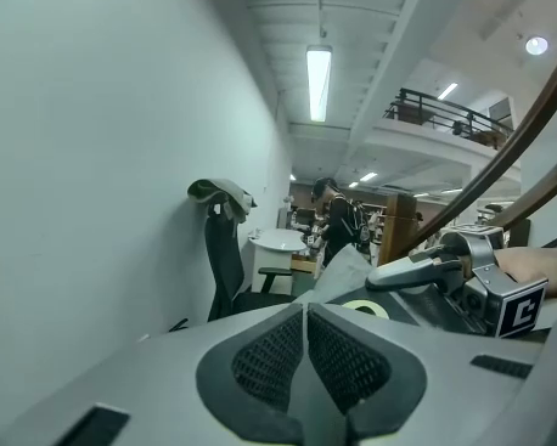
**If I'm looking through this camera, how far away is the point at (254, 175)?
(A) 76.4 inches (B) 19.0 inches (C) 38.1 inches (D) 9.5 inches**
A

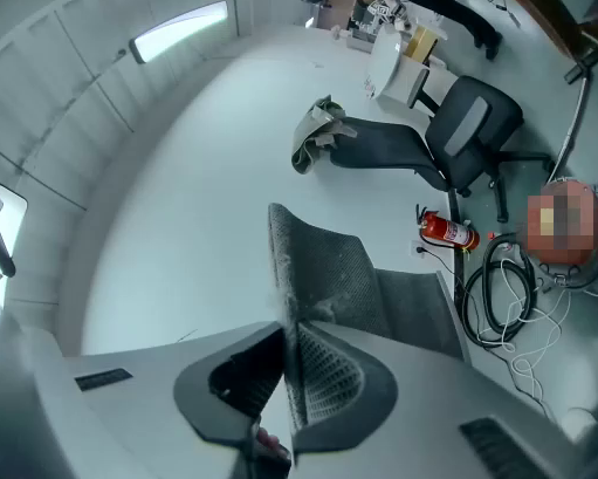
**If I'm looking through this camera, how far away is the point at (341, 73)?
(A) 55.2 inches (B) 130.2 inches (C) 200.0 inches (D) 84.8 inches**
A

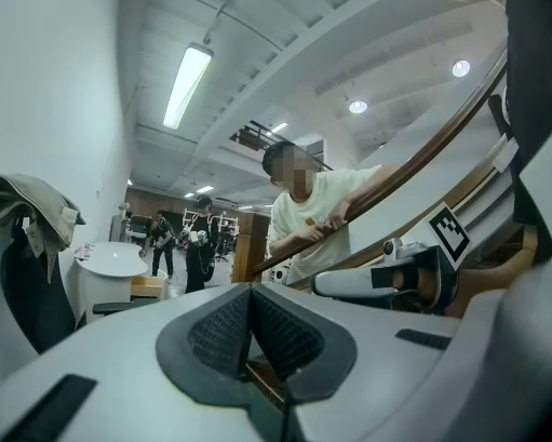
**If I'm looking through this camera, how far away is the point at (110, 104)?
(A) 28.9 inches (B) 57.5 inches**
A

